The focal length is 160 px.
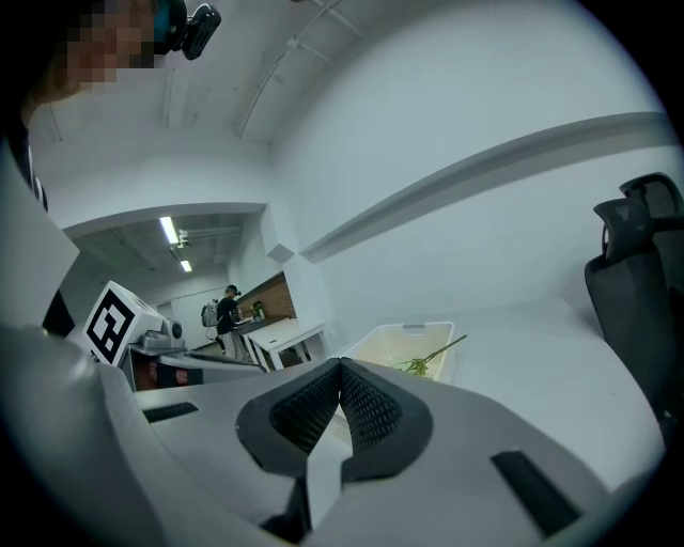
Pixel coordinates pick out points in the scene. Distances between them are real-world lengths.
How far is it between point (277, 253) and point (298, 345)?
3.862ft

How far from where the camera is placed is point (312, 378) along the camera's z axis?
0.282 feet

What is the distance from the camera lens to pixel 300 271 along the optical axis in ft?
5.265

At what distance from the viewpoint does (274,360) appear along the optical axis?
3.391 ft

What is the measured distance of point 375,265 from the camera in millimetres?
1192

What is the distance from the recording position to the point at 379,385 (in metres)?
0.076

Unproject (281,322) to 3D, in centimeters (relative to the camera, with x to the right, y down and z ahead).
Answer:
(-83.4, 65.7, 211.3)

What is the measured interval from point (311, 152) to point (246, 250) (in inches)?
100.01

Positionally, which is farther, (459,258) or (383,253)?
(383,253)

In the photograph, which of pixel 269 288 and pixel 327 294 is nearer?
pixel 327 294

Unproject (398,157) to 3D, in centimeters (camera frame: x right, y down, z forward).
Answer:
(32.8, -68.6, 79.5)

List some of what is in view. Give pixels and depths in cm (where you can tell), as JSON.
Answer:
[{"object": "person", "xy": [227, 307]}, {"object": "basket", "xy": [378, 349], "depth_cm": 50.8}]

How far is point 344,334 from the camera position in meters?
1.564

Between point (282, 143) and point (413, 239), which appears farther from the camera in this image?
point (282, 143)

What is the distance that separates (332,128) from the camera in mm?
1047

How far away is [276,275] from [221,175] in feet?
4.778

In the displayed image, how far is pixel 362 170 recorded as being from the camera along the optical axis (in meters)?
0.967

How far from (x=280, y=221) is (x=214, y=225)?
8.583 feet
